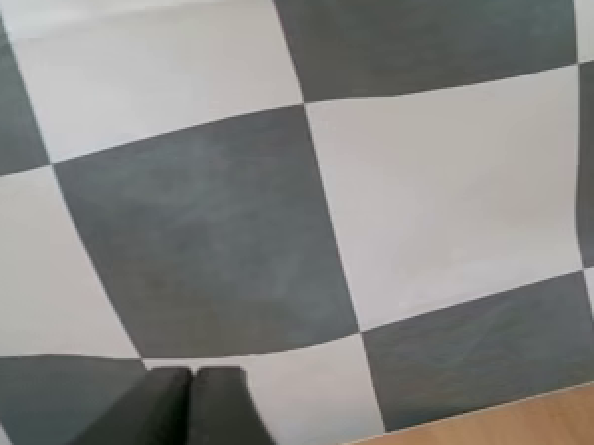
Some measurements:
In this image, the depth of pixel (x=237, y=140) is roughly 45.4 cm.
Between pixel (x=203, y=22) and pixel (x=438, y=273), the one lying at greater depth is pixel (x=438, y=273).
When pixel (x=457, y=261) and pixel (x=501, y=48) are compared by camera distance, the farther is pixel (x=457, y=261).
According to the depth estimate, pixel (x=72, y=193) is 46.2 cm from the camera.
